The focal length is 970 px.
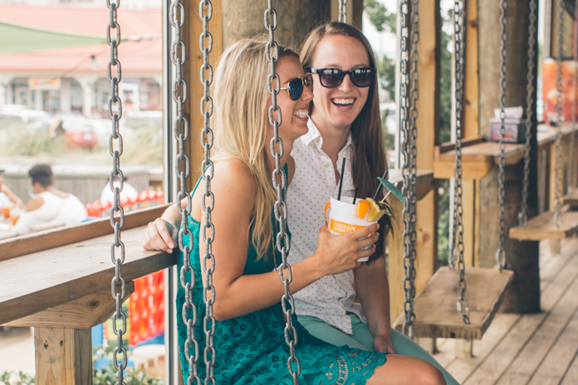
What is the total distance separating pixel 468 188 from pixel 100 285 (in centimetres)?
400

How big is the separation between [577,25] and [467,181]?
2.33 m

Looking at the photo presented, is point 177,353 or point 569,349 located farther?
point 569,349

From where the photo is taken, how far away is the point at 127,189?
608 centimetres

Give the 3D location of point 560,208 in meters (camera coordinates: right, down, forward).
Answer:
(1.33, 0.08, 4.79)

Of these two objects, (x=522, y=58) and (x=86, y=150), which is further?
(x=86, y=150)

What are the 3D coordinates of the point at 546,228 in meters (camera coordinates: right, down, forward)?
(1.17, 0.17, 4.45)

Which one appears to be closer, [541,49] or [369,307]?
[369,307]

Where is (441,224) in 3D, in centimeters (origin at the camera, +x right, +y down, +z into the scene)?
(117, 25, 751)

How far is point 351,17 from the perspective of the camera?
11.3 ft

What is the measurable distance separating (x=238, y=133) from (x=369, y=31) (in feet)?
14.8

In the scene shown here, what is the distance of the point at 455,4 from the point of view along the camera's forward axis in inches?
131

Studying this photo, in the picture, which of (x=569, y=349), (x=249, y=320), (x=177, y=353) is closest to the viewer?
(x=249, y=320)

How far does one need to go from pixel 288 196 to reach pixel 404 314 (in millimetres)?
578

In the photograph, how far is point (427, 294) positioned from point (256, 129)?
1.26 metres

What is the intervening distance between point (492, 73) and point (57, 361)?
4053 mm

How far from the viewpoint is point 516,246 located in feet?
18.4

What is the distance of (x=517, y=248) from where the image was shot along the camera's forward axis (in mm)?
5615

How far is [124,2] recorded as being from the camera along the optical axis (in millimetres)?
6921

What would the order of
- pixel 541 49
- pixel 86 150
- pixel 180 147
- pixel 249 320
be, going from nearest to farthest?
pixel 180 147
pixel 249 320
pixel 541 49
pixel 86 150

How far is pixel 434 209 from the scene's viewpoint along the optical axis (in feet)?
16.0

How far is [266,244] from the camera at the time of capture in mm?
1971

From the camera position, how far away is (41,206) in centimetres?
639
